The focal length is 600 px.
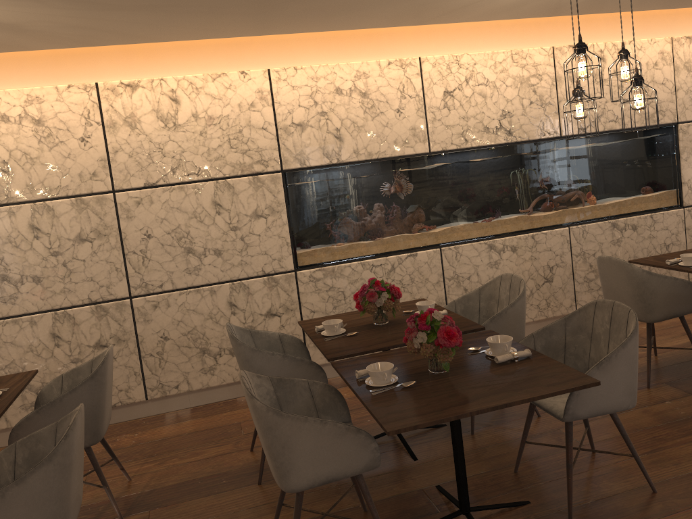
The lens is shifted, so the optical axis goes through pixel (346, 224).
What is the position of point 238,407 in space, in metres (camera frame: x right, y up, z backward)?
(-0.81, -1.37, -4.50)

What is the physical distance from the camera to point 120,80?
14.3 feet

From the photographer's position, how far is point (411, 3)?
3.76 m

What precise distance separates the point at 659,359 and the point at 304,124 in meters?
3.19

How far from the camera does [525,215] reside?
523 cm

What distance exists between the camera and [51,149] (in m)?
4.23

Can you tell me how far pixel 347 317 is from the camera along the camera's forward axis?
3.89m

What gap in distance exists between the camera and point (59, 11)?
10.1ft

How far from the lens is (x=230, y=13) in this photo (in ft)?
11.5

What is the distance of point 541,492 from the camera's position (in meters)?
2.91

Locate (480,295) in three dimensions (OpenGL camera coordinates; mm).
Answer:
(910, -482, -4059)

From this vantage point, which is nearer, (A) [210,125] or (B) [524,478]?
(B) [524,478]

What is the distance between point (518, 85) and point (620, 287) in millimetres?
1982

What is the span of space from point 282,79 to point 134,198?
143 centimetres

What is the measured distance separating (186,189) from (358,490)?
2.55 meters

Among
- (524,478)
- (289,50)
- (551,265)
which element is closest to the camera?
(524,478)

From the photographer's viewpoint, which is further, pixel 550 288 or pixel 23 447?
pixel 550 288

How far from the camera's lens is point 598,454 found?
10.5 feet

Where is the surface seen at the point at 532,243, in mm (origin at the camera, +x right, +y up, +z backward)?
(1640, -167, -5251)

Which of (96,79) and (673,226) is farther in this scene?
(673,226)

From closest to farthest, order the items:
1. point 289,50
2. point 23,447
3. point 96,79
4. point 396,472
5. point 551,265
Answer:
1. point 23,447
2. point 396,472
3. point 96,79
4. point 289,50
5. point 551,265

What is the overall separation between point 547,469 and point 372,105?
2.93 m

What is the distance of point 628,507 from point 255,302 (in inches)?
113
